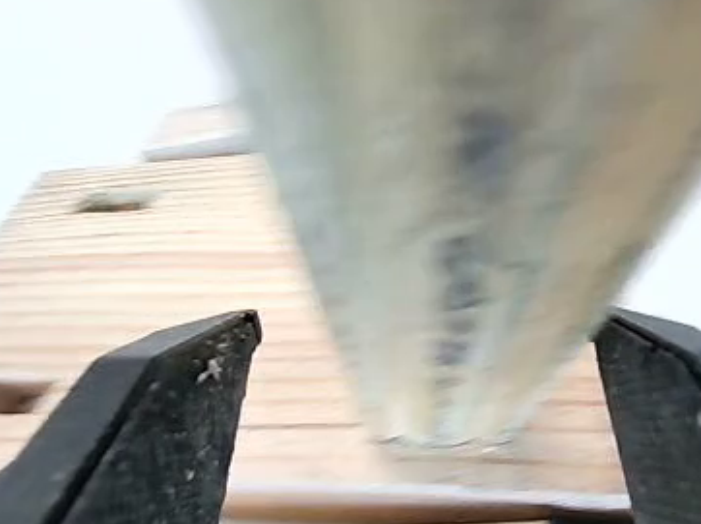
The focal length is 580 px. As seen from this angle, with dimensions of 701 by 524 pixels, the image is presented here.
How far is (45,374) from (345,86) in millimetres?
170

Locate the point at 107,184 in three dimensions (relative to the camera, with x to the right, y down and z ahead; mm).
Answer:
(-94, -30, 243)

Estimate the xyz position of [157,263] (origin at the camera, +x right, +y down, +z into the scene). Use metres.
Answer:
(-0.063, 0.001, 0.203)

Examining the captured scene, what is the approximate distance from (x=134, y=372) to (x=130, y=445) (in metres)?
0.011

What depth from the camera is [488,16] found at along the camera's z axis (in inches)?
1.69

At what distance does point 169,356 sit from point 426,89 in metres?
0.047

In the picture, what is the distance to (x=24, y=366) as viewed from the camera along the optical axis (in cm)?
19.1

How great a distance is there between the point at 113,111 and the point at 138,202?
5.33 inches

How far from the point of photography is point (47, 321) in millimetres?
200

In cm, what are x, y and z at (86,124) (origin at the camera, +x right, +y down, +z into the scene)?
(-14.1, -7.4, 33.8)

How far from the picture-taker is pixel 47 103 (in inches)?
14.48

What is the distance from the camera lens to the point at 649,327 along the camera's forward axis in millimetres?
76

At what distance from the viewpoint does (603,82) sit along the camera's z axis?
0.151 feet

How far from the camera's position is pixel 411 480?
0.431 ft

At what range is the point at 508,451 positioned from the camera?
134 millimetres

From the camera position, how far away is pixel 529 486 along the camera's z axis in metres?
0.127

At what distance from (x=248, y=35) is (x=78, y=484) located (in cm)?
4.4

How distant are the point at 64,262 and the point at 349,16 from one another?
198 millimetres
